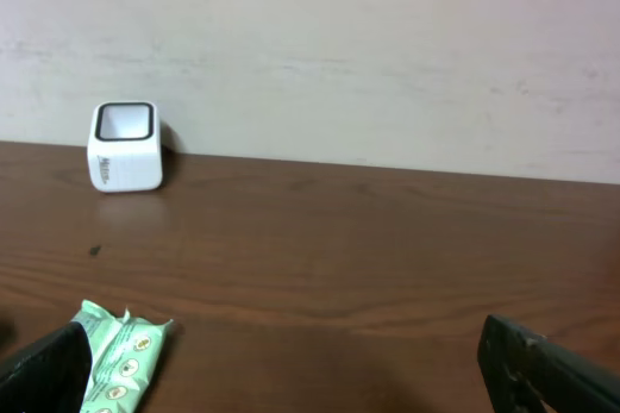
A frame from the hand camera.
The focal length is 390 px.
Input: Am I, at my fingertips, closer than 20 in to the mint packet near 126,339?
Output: Yes
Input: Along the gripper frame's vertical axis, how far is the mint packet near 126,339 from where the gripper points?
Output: 4.7 in down
